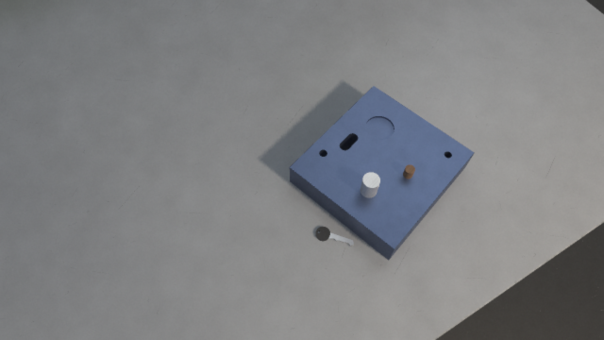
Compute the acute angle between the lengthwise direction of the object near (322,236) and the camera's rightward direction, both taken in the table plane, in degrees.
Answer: 11°
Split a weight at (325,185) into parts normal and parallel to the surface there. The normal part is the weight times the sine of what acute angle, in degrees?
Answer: 90°
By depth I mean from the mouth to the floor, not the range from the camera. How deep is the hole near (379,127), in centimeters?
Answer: 0.4 cm
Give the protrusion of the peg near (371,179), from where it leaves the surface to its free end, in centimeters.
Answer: 2.9 cm
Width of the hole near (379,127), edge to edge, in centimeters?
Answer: 4.0 cm
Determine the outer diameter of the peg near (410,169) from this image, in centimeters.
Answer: 1.3 cm
